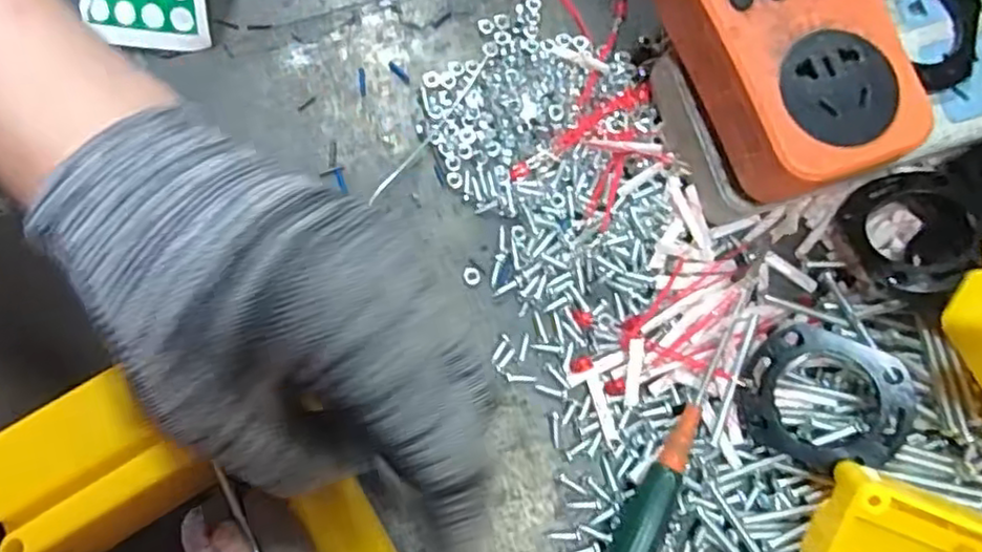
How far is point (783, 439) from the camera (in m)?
0.261
